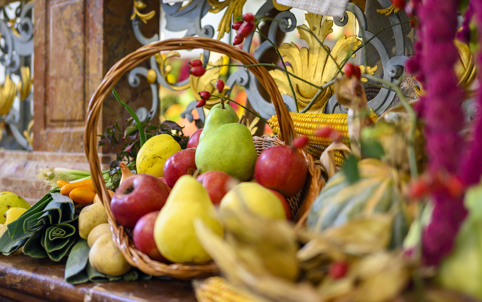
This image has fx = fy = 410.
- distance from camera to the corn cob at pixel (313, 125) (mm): 672
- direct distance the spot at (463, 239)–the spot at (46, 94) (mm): 1278
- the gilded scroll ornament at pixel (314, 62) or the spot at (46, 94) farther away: spot at (46, 94)
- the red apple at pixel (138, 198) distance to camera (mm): 566
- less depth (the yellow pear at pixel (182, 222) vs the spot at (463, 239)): spot at (463, 239)
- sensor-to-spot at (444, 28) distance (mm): 340
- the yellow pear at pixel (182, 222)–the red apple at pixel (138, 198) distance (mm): 121
